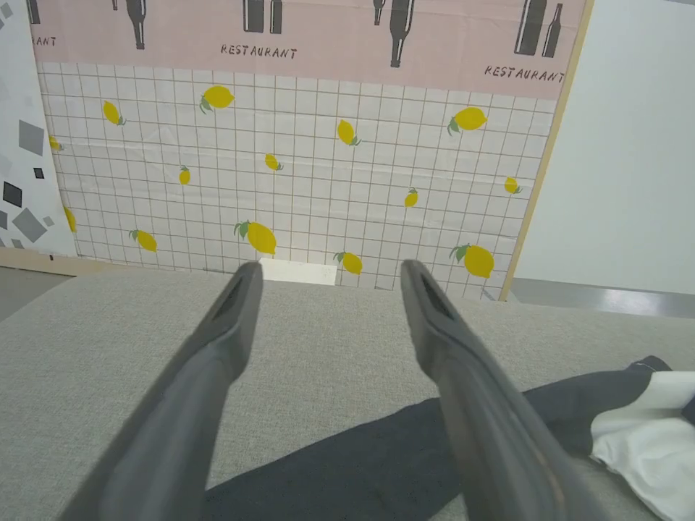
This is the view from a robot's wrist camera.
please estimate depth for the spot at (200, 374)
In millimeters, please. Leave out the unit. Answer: 71
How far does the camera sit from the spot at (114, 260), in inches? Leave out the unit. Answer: 39.6
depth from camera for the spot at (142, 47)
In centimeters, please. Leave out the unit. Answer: 75.8
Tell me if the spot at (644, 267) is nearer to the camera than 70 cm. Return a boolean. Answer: False
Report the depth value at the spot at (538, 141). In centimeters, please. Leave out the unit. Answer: 84.2
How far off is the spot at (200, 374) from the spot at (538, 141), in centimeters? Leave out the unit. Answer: 94.9
